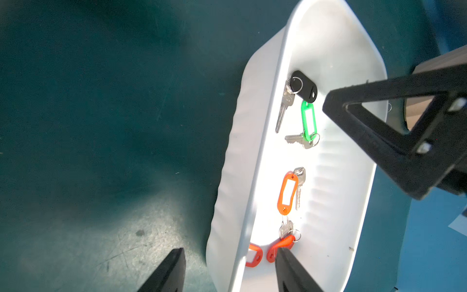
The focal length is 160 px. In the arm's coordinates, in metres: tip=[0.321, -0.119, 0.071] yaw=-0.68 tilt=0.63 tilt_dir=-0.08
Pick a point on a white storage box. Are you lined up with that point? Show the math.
White storage box: pixel (323, 45)
Where the gripper would land if lowered straight down: (231, 247)
Error right in the picture ≈ 0.086 m
Error up in the picture ≈ 0.125 m
Picture right, in the arm's axes = (cos(yaw), sin(yaw)) = (cos(-0.68), sin(-0.68)) = (0.778, -0.629)
Picture up, in the arm's axes = (-sin(yaw), cos(yaw)) = (0.629, 0.778)
Move = error right × picture right + error up × picture up = 0.086 × (0.778, -0.629) + 0.125 × (0.629, 0.778) = (0.146, 0.043) m
New position = tip + move = (0.321, -0.119) + (0.146, 0.043) = (0.467, -0.076) m
Distance to move = √(0.146² + 0.043²) = 0.152 m
Lined up (within 0.02 m)? 0.152 ≥ 0.02, so no
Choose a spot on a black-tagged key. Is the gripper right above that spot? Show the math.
Black-tagged key: pixel (309, 92)
Where the gripper would land if lowered straight down: (231, 247)
Error right in the picture ≈ 0.117 m
Error up in the picture ≈ 0.101 m
Picture right, in the arm's axes = (cos(yaw), sin(yaw)) = (cos(-0.68), sin(-0.68)) = (0.778, -0.629)
Picture up, in the arm's axes = (-sin(yaw), cos(yaw)) = (0.629, 0.778)
Move = error right × picture right + error up × picture up = 0.117 × (0.778, -0.629) + 0.101 × (0.629, 0.778) = (0.155, 0.005) m
New position = tip + move = (0.321, -0.119) + (0.155, 0.005) = (0.476, -0.114) m
Distance to move = √(0.155² + 0.005²) = 0.155 m
Lined up (within 0.02 m)? 0.155 ≥ 0.02, so no
